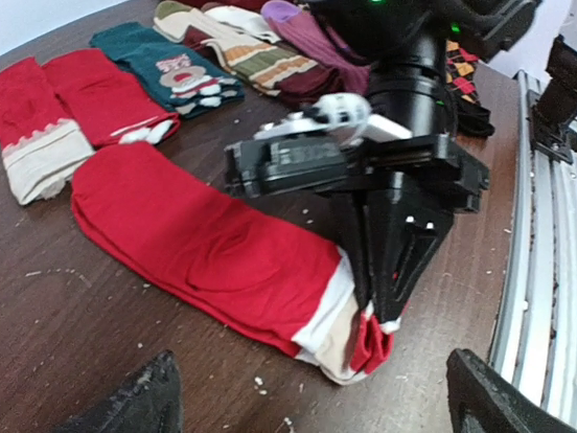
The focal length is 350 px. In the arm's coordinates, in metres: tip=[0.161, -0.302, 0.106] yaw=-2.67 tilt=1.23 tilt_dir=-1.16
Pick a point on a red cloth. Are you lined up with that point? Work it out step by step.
Red cloth: at (106, 97)
Spot straight below the gripper: (286, 418)
Error right in the picture ≈ -0.201 m
Error up in the picture ≈ 0.252 m
Picture right, in the arm's axes = (cos(yaw), sin(yaw)) = (cos(-2.67), sin(-2.67)) = (-0.891, -0.454)
Picture up, in the arm's axes = (-sin(yaw), cos(yaw)) = (0.454, -0.891)
Move = error right × picture right + error up × picture up = -0.201 × (-0.891, -0.454) + 0.252 × (0.454, -0.891) = (0.293, -0.133) m
Goal = tip + move = (0.161, -0.302) + (0.293, -0.133) = (0.454, -0.435) m
Distance to move = √(0.293² + (-0.133)²) = 0.322 m
Lined up (within 0.02 m)? 0.322 ≥ 0.02, so no
